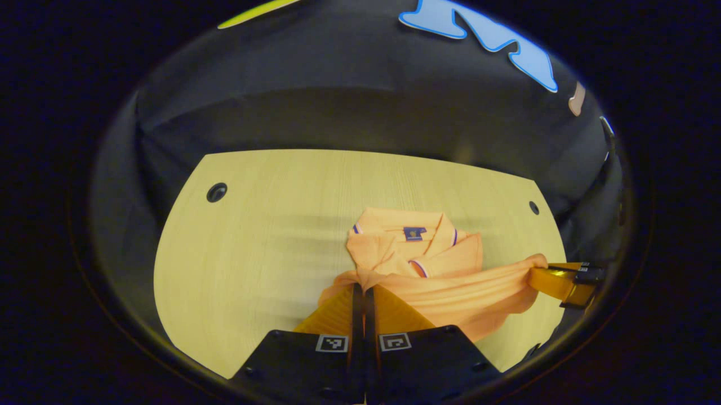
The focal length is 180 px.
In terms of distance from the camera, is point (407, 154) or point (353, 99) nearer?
point (353, 99)

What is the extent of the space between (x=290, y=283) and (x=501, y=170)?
2.467 ft

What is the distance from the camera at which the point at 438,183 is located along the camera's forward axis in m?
0.420

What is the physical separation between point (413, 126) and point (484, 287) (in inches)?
16.66

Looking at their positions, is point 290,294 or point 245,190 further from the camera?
point 245,190

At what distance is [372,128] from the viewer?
391mm

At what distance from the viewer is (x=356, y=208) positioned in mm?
354

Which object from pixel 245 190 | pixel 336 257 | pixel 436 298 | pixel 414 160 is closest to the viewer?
pixel 436 298

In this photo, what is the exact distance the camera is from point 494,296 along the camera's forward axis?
0.208 m

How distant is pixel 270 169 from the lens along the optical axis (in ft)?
1.291

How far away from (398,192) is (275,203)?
269 mm

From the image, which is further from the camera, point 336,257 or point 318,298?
point 336,257

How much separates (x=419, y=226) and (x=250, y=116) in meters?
0.486

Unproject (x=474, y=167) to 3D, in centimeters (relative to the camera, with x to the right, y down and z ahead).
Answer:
(37.0, -13.5, 48.6)

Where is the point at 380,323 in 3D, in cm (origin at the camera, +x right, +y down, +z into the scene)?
(1.2, 8.1, 8.4)

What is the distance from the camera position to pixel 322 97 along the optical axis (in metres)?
0.312

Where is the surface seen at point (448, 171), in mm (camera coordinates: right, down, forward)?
(249, -105, 454)

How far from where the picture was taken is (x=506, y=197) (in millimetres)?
426

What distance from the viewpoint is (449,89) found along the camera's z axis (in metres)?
0.284

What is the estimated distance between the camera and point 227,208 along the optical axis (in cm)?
31.9

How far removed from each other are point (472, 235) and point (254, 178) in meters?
0.517

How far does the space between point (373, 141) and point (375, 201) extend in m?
0.184

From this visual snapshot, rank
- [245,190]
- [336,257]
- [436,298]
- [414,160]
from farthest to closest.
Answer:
[414,160]
[245,190]
[336,257]
[436,298]
